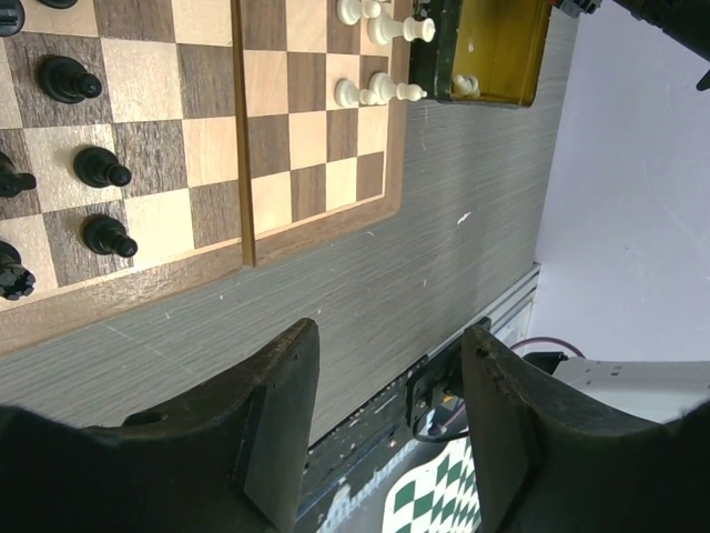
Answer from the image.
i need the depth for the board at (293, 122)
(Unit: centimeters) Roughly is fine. Around 26 cm.
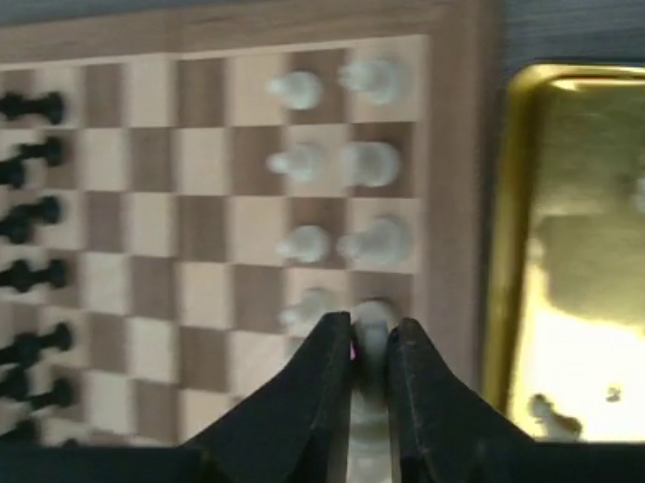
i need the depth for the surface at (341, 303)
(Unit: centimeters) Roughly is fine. Around 30 cm.
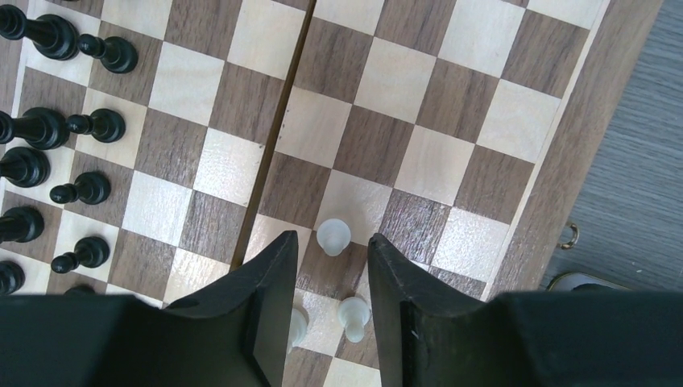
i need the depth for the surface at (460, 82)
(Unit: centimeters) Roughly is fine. Around 16 cm.
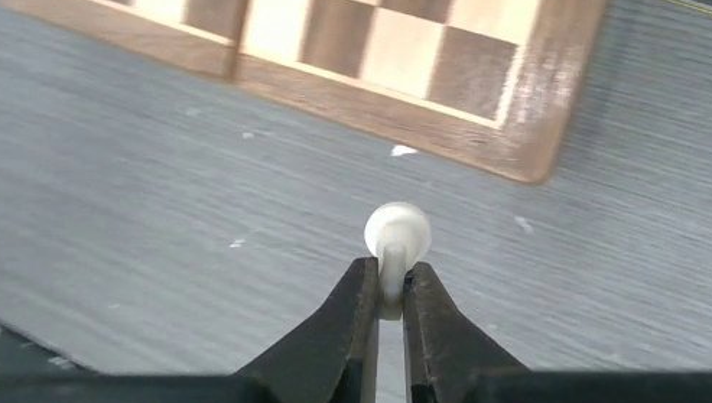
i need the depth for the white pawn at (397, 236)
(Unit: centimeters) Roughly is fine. Around 16 cm.
